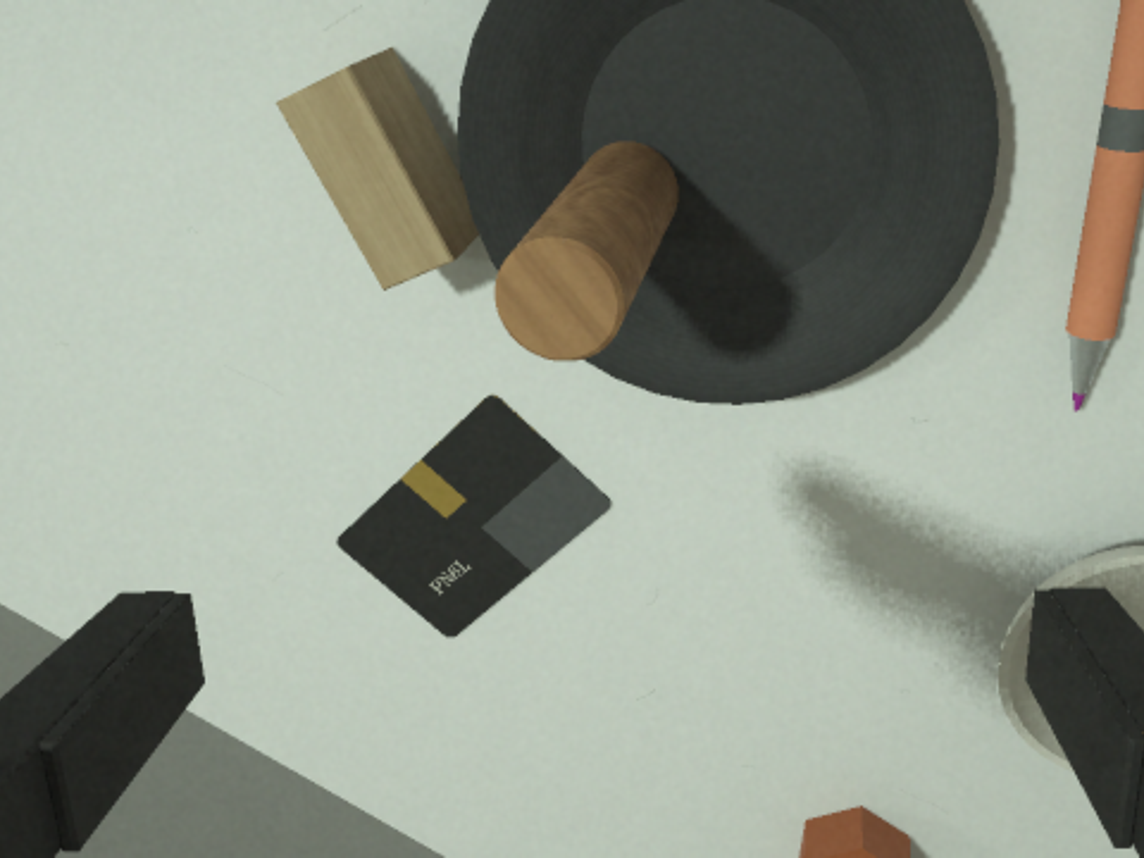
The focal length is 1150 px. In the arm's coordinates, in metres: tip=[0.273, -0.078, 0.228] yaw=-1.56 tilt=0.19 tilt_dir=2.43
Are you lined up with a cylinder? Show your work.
Cylinder: pixel (587, 253)
Where the gripper would land: (737, 218)
Offset right in the image ≈ -0.024 m
Offset up in the image ≈ 0.019 m, after correcting for the viewing angle (in raw pixels, the point is below the landing spot)
Image right, in the arm's axes = (cos(yaw), sin(yaw)) = (cos(-1.56), sin(-1.56)) = (0.011, -1.000)
Image up, in the arm's axes = (-sin(yaw), cos(yaw)) = (1.000, 0.011)
Move = offset right · image right + offset up · image up = -0.024 · (0.011, -1.000) + 0.019 · (1.000, 0.011) = (0.019, 0.024) m
Target = tip + move = (0.273, -0.078) + (0.019, 0.024) = (0.292, -0.054) m
Length of the move = √(0.019² + 0.024²) = 0.031 m
Lined up (within 0.02 m)? 0.031 ≥ 0.02, so no
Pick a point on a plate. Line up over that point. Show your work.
Plate: pixel (766, 160)
Where the gripper would land: (737, 218)
Offset right in the image ≈ 0.007 m
Offset up in the image ≈ 0.017 m
Image right, in the arm's axes = (cos(yaw), sin(yaw)) = (cos(-1.56), sin(-1.56)) = (0.011, -1.000)
Image up, in the arm's axes = (-sin(yaw), cos(yaw)) = (1.000, 0.011)
Move = offset right · image right + offset up · image up = 0.007 · (0.011, -1.000) + 0.017 · (1.000, 0.011) = (0.017, -0.007) m
Target = tip + move = (0.273, -0.078) + (0.017, -0.007) = (0.290, -0.085) m
Length of the move = √(0.017² + (-0.007)²) = 0.018 m
Lined up to begin with (within 0.02 m)? 0.018 < 0.02, so yes
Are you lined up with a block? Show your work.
Block: pixel (382, 168)
Where the gripper would land: (737, 218)
Offset right in the image ≈ -0.091 m
Offset up in the image ≈ 0.019 m
Image right, in the arm's axes = (cos(yaw), sin(yaw)) = (cos(-1.56), sin(-1.56)) = (0.011, -1.000)
Image up, in the arm's axes = (-sin(yaw), cos(yaw)) = (1.000, 0.011)
Move = offset right · image right + offset up · image up = -0.091 · (0.011, -1.000) + 0.019 · (1.000, 0.011) = (0.018, 0.091) m
Target = tip + move = (0.273, -0.078) + (0.018, 0.091) = (0.291, 0.013) m
Length of the move = √(0.018² + 0.091²) = 0.093 m
Lined up (within 0.02 m)? 0.093 ≥ 0.02, so no
